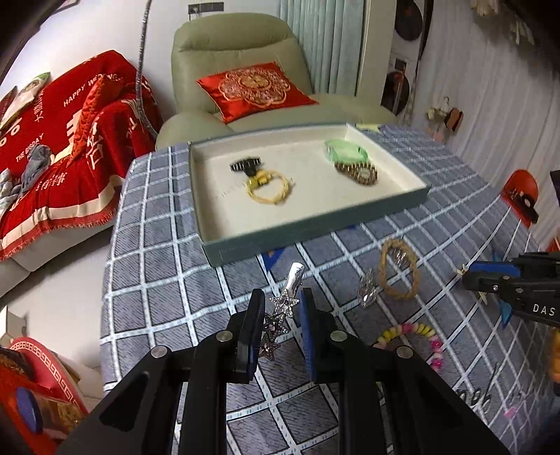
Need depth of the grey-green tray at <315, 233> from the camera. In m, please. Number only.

0.206

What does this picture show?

A black gripper holds a shiny silver item over a table with a checked cloth, where a tray and several bracelet-like loops lie, with an armchair and a red-covered sofa behind.

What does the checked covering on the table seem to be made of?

Woven fabric

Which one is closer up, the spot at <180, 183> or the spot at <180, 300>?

spot at <180, 300>

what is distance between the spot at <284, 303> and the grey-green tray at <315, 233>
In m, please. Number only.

0.095

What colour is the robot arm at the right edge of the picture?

Black

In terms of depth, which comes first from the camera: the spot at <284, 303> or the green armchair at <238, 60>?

spot at <284, 303>

